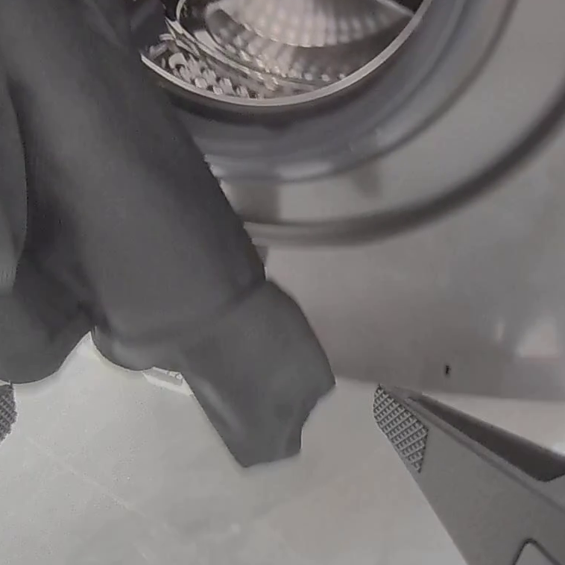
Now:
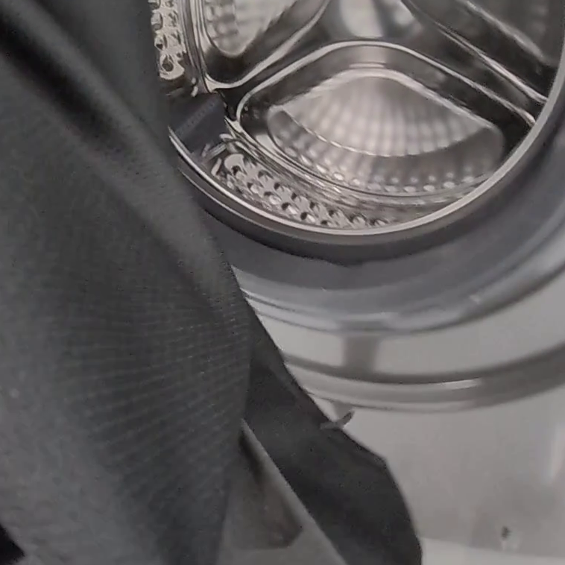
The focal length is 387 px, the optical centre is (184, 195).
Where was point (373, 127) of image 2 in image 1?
[306, 22]
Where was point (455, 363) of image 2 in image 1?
[369, 199]
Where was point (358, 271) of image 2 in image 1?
[284, 131]
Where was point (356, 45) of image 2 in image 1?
out of view
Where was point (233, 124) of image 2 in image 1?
[173, 24]
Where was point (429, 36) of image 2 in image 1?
out of view
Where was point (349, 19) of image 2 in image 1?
out of view
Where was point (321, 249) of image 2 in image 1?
[256, 117]
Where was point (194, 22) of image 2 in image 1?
out of view
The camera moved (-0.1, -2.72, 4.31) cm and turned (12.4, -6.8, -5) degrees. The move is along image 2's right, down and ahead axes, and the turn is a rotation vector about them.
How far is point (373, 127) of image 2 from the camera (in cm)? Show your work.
In image 1: (306, 22)
Lens distortion: too large to triangulate
Depth by eye ≈ 42.7 cm
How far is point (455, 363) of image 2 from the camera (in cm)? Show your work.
In image 1: (369, 199)
Lens distortion: too large to triangulate
Depth by eye ≈ 17.5 cm
